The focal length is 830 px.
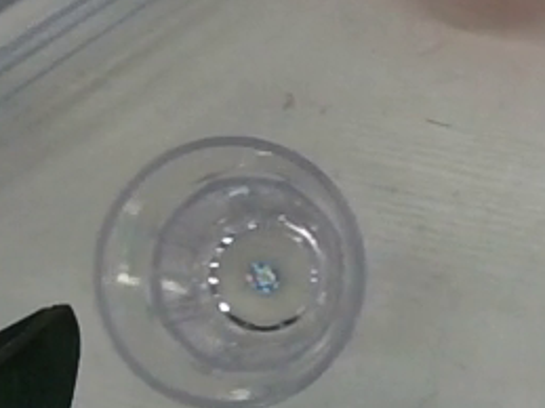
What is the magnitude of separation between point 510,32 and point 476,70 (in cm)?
2.1

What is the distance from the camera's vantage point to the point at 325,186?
33.9 cm

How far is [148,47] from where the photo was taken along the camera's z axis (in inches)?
13.96

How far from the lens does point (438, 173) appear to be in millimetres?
334

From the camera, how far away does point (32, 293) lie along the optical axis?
1.146 ft

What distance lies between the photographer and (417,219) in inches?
13.10

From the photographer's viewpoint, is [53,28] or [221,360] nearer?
[221,360]

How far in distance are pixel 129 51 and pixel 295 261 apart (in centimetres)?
11.4

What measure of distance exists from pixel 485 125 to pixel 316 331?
0.108 metres

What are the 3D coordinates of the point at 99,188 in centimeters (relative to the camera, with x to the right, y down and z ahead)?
(-7.1, -0.7, 35.1)

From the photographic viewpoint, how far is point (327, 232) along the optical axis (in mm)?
337

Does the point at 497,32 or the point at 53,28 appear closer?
the point at 497,32

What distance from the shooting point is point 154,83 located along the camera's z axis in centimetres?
35.2

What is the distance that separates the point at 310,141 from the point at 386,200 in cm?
3.9

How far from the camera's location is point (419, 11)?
1.121 feet

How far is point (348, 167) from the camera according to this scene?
0.339 meters

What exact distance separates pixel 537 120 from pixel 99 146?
0.181 metres

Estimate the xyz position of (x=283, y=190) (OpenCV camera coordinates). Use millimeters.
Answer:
(5, -6, 341)

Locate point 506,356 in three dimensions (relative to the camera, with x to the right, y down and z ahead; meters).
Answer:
(0.093, 0.060, 0.323)

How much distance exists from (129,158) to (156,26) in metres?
0.058
